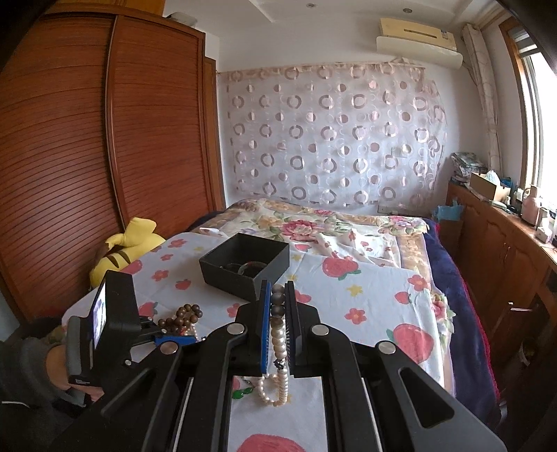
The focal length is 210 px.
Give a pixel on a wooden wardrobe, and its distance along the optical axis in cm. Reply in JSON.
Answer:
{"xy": [104, 139], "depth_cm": 66.5}

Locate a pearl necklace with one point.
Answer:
[278,334]

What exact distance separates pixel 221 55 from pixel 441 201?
2907 millimetres

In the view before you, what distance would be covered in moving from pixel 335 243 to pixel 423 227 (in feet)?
2.008

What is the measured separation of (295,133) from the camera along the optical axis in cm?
197.1

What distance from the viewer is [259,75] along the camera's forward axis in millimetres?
1799

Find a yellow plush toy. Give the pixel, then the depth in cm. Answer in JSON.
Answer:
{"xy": [128, 247], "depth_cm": 71.7}

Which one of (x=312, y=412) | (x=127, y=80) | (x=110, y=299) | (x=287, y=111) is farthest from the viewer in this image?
(x=287, y=111)

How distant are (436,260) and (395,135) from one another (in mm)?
1348

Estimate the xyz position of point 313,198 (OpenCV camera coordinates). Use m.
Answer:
(0.379, -0.373, 2.206)

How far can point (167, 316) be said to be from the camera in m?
0.322

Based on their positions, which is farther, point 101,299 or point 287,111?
point 287,111

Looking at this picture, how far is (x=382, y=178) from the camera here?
1864 mm

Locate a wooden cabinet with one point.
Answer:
[504,250]

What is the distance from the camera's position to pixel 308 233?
119.3 centimetres

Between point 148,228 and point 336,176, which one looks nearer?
point 148,228

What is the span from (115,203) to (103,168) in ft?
0.610

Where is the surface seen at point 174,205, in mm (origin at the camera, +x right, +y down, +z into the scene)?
(-617, -171, 1170)

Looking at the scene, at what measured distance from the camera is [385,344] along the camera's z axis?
0.217 feet

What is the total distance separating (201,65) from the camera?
1.051m

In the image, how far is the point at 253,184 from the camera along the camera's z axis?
2.369m

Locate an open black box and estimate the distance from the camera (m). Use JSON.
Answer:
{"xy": [243, 268], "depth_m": 0.418}
